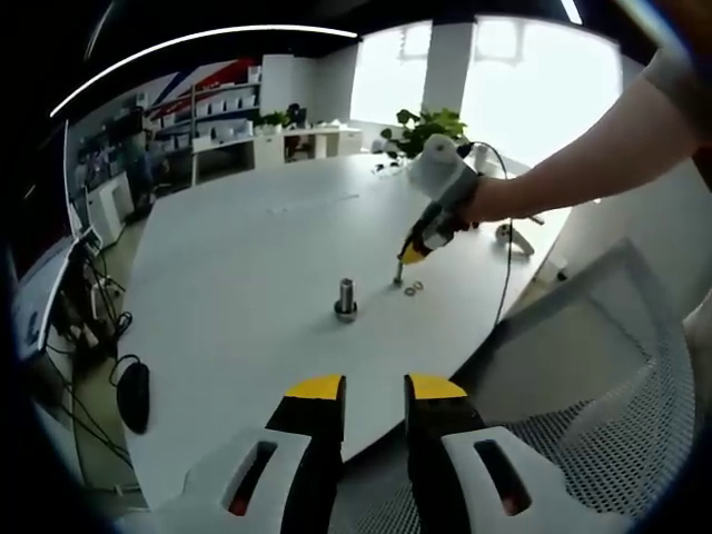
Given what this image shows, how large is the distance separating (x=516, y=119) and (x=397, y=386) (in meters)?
3.041

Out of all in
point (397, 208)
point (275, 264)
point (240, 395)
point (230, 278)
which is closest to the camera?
point (240, 395)

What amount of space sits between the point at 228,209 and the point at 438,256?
62.7 cm

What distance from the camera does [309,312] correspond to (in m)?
0.355

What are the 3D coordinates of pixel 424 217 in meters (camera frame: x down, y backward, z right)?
(-0.083, -0.348, 0.082)

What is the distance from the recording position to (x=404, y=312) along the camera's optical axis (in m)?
0.374

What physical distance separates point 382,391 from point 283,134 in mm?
3180

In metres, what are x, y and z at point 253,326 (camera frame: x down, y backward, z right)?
(0.083, -0.320, -0.178)

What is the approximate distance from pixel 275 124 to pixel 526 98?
10.945 feet

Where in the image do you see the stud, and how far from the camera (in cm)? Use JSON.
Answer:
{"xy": [346, 299], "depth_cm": 32.8}

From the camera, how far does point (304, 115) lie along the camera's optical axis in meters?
3.190

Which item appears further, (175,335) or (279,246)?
(279,246)

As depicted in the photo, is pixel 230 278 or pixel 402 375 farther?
pixel 230 278

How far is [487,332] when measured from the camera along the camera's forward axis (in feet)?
1.145

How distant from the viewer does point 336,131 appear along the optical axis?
2.898m

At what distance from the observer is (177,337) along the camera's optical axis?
27.3cm

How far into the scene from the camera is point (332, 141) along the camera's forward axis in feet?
10.219

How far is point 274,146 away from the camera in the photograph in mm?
2549
